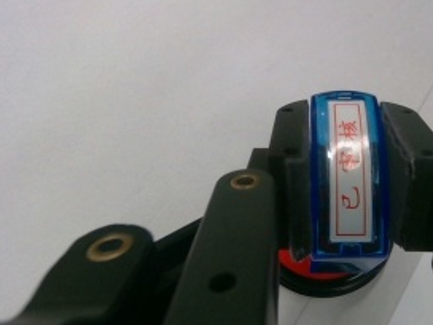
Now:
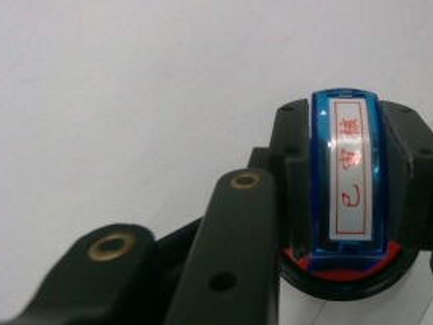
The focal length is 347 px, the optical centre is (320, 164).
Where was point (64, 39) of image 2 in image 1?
[55, 54]
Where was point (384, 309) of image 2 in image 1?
[361, 306]
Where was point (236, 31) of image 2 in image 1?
[225, 57]
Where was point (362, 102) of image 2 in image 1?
moved
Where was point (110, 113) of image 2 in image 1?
[102, 126]
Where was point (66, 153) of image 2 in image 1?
[55, 162]
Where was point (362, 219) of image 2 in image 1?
moved
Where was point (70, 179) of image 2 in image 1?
[60, 187]
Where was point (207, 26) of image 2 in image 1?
[198, 51]
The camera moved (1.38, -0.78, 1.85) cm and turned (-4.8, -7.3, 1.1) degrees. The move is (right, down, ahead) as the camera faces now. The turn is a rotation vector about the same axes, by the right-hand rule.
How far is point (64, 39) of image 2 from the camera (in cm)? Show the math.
Match in image 1: (55, 54)
Lens distortion: small
Corrected for the turn = (55, 54) rotated by (4.8, 7.3, -1.1) degrees = (111, 36)
Shift in x = 111 − 64 = 47 px
Pixels from centre = 111 − 320 = -209 px
Depth = (focal length × move right − pixels from centre × move ahead) / shift = (347 × 1.38 − (-209) × 1.85) / 47 = (478.86 − (-386.65)) / 47 = 865.51 / 47 = 18.4 cm
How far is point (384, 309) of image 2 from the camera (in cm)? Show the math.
Match in image 1: (361, 306)
Lens distortion: small
Corrected for the turn = (361, 306) rotated by (4.8, 7.3, -1.1) degrees = (407, 275)
Shift in y = 275 − 309 = -34 px
Pixels from centre = 275 − 164 = 111 px
Depth = (focal length × move down − pixels from centre × move ahead) / shift = (347 × (-0.78) − 111 × 1.85) / (-34) = (-270.66 − 205.35) / (-34) = -476.01 / (-34) = 14.0 cm
